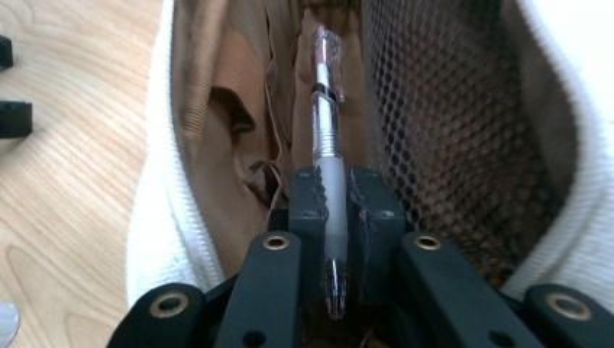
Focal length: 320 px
The 3D distance between point (80, 21) and point (107, 71) comes to seventy-five millimetres.
The distance between the lens and point (404, 231) is seventy-six millimetres.
Of point (55, 302) and point (80, 21), the one sitting further away is point (80, 21).
Looking through the camera, point (107, 71) is about two hundred twenty-seven millimetres away.
